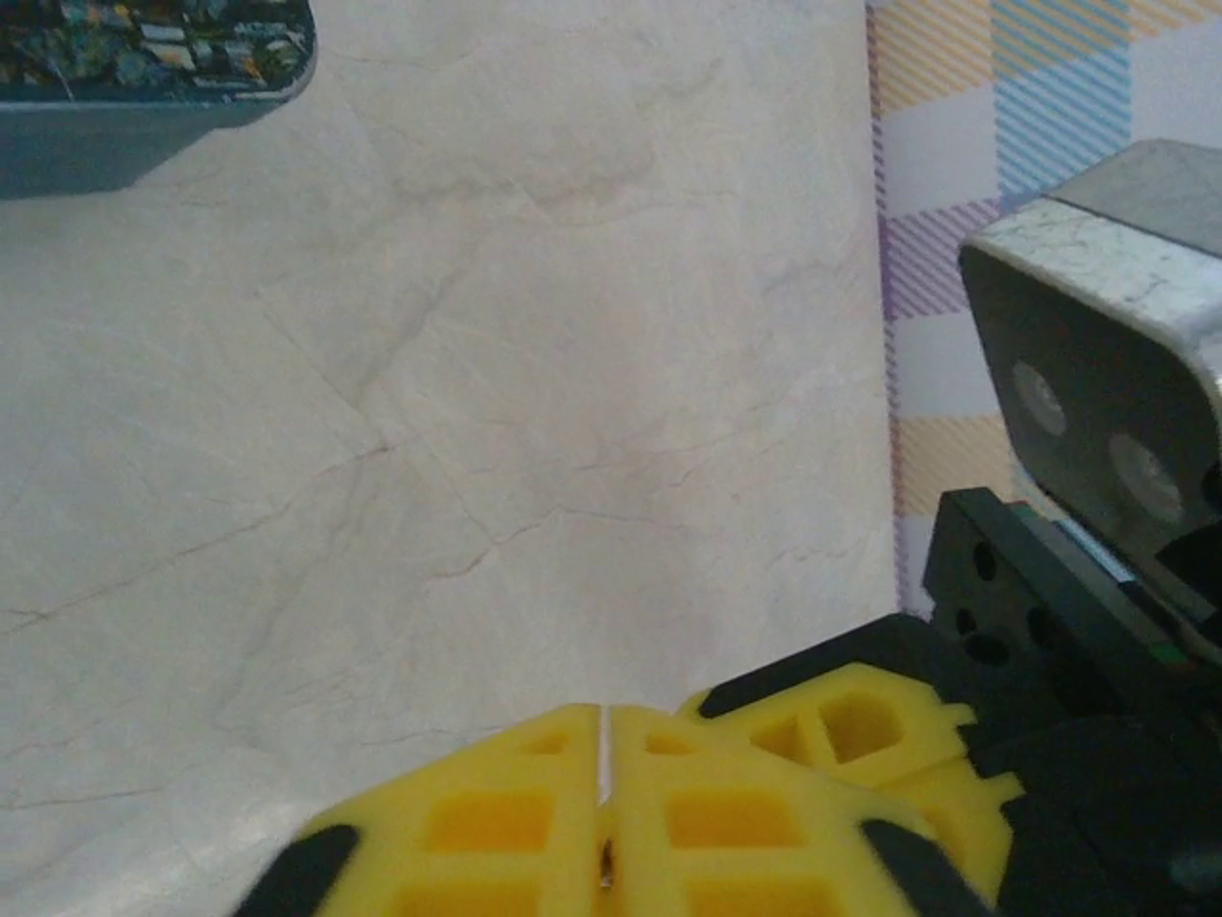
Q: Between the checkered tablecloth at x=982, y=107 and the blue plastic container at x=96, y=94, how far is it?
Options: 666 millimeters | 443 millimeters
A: 666 millimeters
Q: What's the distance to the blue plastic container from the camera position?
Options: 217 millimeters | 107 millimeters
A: 107 millimeters
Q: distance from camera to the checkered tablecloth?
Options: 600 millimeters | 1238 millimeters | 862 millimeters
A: 600 millimeters
